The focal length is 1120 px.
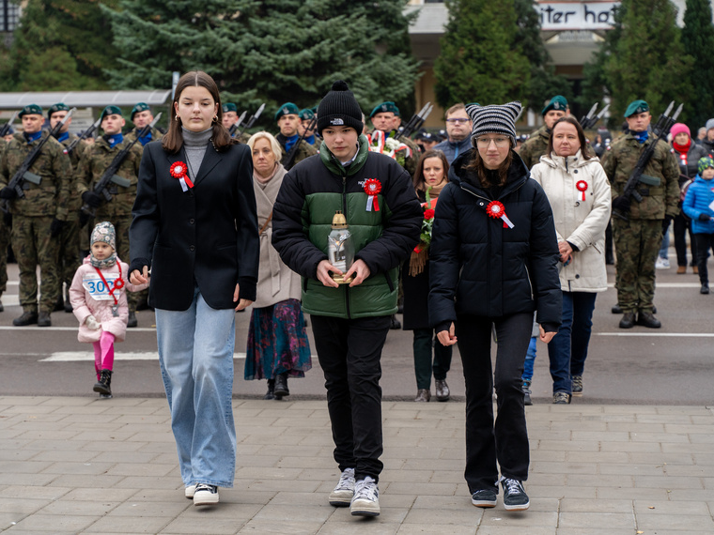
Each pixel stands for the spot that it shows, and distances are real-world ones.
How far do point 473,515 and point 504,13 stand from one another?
26.4 m

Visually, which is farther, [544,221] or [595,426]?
[595,426]

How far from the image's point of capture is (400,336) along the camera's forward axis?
11.0 metres

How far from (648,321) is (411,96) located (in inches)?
755

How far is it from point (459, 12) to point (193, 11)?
8478 millimetres

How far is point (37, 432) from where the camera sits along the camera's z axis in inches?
274

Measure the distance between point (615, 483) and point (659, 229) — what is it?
19.8ft

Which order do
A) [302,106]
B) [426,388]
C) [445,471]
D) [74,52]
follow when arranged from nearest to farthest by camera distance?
[445,471] → [426,388] → [302,106] → [74,52]

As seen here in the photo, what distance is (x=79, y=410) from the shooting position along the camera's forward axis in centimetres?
765

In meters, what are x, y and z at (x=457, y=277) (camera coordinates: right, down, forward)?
(0.47, 0.05, 5.25)

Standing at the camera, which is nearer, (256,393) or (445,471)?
(445,471)

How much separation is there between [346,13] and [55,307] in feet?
45.9

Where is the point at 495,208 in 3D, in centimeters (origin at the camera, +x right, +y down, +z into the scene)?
(64, -27, 516)

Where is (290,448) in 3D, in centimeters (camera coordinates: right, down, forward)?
(-38, 104, 643)

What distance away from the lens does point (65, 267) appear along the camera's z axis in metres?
13.0

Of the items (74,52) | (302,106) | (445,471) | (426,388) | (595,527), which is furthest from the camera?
(74,52)

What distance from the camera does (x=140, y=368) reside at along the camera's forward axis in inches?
374

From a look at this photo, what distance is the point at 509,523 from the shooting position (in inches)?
193

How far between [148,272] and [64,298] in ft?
28.7

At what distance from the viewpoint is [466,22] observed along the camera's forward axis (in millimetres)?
30015

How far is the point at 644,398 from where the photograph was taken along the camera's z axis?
7.91 metres

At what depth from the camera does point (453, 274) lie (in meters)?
5.22

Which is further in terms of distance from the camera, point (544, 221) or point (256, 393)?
point (256, 393)
